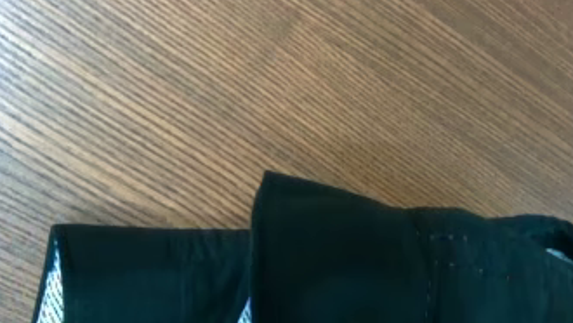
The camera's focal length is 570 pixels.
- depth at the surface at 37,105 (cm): 18.9
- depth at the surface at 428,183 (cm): 23.3
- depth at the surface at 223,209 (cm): 20.6
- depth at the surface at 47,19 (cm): 19.1
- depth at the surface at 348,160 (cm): 22.2
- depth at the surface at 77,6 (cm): 19.4
